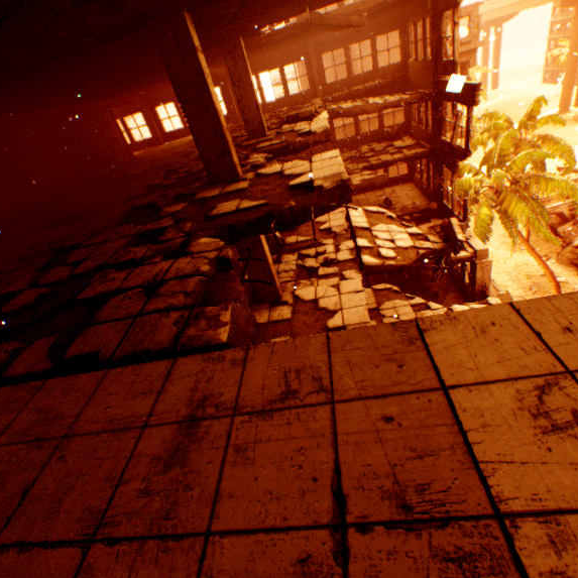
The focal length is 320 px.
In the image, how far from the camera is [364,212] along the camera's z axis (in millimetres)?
11606

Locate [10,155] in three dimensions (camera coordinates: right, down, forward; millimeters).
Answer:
(-8656, -4145, 10169)

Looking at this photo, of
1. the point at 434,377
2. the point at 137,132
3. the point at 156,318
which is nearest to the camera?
the point at 434,377

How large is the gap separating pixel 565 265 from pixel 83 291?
3057cm

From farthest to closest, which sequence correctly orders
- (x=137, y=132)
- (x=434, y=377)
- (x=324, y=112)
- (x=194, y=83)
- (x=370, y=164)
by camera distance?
(x=137, y=132) → (x=370, y=164) → (x=324, y=112) → (x=194, y=83) → (x=434, y=377)

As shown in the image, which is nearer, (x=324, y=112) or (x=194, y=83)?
(x=194, y=83)

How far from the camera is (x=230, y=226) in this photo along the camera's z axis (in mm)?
4475

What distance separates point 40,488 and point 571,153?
33031 millimetres

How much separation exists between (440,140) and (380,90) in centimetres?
602

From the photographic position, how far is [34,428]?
213 cm

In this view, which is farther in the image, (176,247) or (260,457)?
(176,247)

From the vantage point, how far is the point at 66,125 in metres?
12.6

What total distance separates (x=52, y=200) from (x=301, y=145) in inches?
353

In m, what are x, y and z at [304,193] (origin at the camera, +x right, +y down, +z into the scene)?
(0.24, -1.47, 4.95)

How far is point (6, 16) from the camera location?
3429mm

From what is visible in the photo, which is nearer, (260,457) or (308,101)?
(260,457)

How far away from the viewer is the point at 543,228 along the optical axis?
16.9 m

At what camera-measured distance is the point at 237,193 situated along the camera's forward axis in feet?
18.8

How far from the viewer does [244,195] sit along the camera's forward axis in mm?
5517

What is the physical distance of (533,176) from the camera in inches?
731

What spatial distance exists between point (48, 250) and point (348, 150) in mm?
17693

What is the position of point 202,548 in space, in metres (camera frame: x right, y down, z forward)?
(-0.35, 1.04, 1.30)

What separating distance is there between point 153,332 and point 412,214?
16813mm
